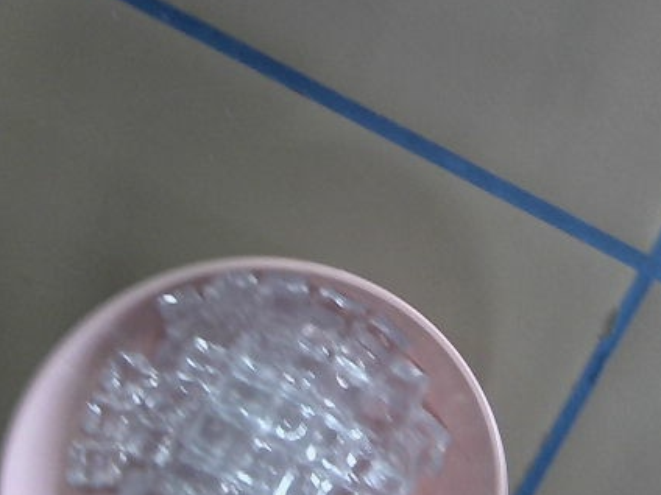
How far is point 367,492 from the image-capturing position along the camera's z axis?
0.349 m

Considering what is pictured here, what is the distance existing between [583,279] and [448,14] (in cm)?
16.0

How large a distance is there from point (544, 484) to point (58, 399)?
0.843ft

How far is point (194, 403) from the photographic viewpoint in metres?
0.339

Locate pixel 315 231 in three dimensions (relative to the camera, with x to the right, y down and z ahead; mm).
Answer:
(-8, -9, 381)

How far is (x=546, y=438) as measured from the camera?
0.397m

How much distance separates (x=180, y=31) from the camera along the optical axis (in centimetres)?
36.7

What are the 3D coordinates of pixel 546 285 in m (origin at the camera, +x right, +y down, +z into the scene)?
(0.117, 0.021, 0.387)

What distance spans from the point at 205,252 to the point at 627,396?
242mm

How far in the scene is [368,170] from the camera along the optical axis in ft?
1.238

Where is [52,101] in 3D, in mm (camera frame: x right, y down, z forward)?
(-142, -75, 370)

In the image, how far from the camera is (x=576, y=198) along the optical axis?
38.1 centimetres

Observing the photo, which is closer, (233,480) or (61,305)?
(233,480)

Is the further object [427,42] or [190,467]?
[427,42]

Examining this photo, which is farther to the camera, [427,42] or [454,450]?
[427,42]

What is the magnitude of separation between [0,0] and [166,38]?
0.084m

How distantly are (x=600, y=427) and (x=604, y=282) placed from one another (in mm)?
81

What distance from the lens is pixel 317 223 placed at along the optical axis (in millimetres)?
380

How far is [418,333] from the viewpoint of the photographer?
1.008 feet

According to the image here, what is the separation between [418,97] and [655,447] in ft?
0.767

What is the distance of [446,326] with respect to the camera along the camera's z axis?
0.389 m
